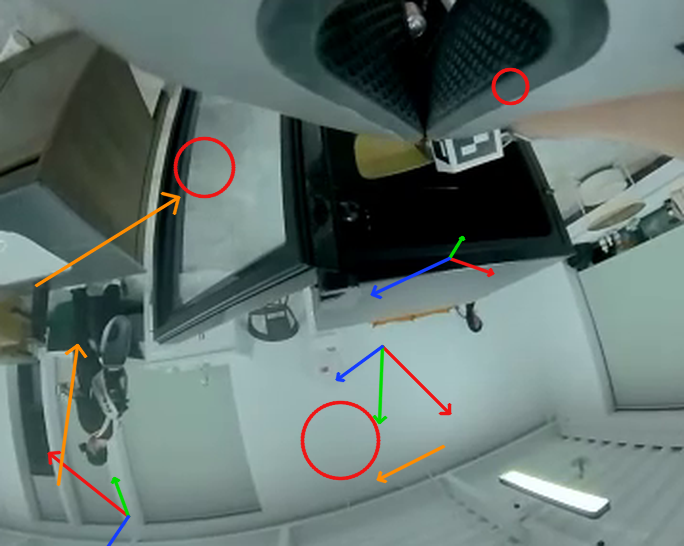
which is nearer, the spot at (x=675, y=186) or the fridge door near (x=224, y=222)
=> the fridge door near (x=224, y=222)
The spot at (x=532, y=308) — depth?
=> 12.1 feet
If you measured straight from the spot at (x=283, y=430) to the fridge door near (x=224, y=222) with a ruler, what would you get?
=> 11.3 feet
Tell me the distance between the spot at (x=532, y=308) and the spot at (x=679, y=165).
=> 9.1 feet
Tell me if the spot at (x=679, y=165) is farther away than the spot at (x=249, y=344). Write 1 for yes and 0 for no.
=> 0
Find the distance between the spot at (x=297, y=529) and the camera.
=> 9.1 feet
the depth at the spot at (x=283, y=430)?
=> 10.6 feet
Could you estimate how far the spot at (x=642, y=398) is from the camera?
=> 6.8 feet
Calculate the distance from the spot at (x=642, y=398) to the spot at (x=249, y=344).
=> 15.8 feet
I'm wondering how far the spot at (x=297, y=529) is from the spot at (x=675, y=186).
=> 18.1 feet
